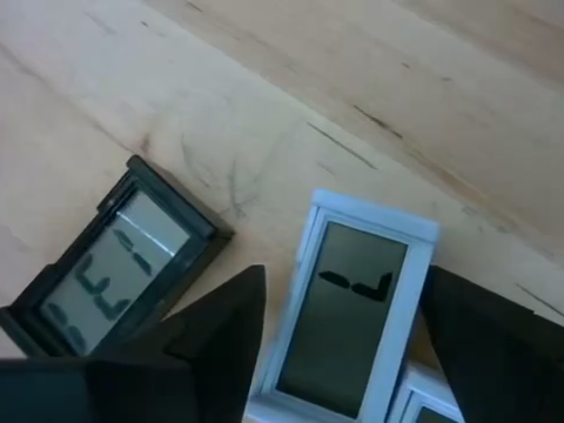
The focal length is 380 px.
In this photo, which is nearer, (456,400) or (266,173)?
(456,400)

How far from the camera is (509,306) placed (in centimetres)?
7.5

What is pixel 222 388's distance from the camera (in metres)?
0.071

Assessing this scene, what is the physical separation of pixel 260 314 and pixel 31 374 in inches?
2.51

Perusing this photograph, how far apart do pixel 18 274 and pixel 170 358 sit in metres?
0.116

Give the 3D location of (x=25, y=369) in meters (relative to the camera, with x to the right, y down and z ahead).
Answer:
(-0.024, 0.015, 0.037)

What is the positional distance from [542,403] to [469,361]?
0.021 meters

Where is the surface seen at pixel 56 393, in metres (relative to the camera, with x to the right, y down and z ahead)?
(-0.021, 0.017, 0.037)

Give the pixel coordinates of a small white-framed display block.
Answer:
[348,311]

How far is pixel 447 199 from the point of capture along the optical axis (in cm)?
11.5

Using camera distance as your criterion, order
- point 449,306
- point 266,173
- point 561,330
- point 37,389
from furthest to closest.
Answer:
point 266,173 → point 449,306 → point 561,330 → point 37,389

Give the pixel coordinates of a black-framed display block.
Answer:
(108,276)

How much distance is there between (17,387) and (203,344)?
0.029 metres

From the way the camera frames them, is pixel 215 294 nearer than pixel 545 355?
No

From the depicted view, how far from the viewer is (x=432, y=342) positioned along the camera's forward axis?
95 mm

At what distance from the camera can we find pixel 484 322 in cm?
7.2

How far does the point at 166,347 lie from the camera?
0.205ft

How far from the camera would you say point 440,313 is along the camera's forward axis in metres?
0.090

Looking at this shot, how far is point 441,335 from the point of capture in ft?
0.295
